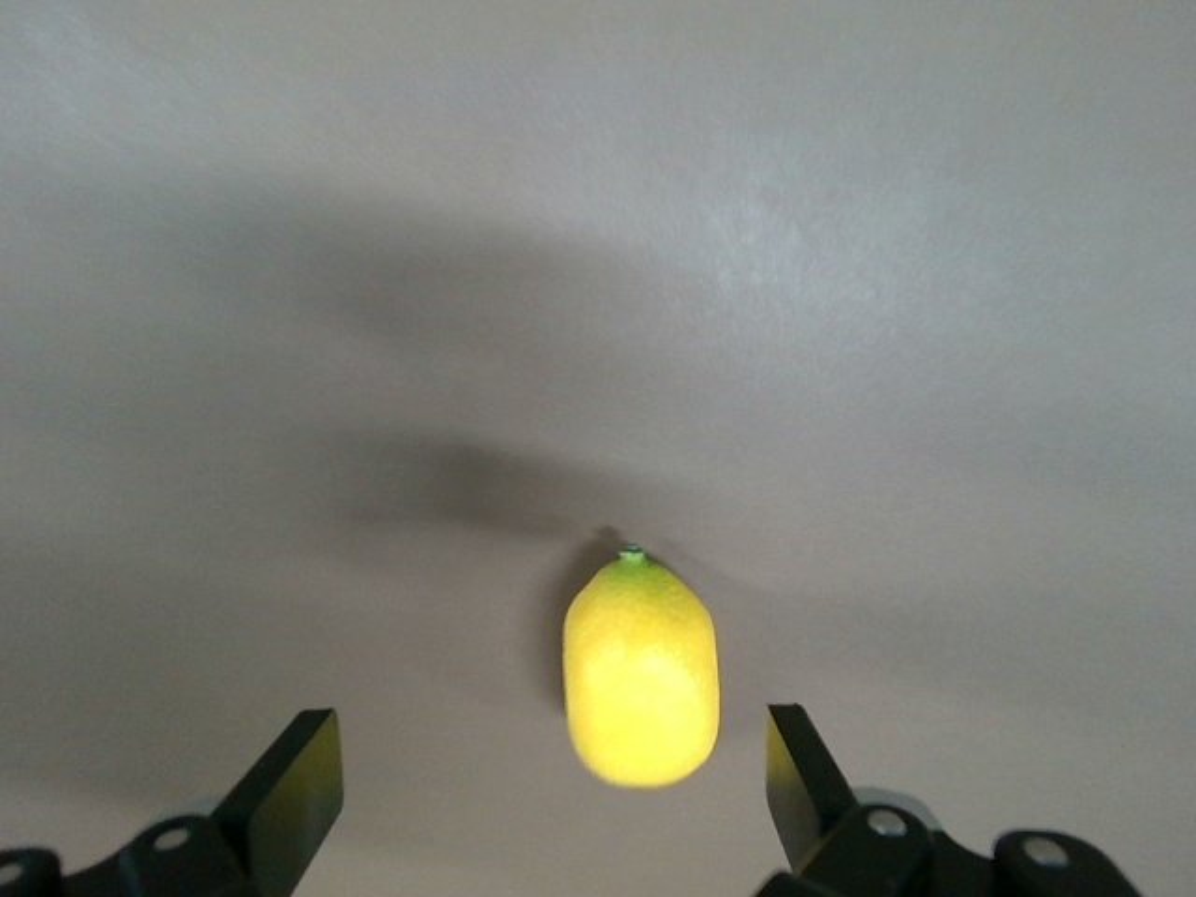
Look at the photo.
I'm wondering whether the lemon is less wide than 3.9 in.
Yes.
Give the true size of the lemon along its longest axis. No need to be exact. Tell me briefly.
That's around 3 in.
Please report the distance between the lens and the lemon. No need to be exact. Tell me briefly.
Depth: 9 in.
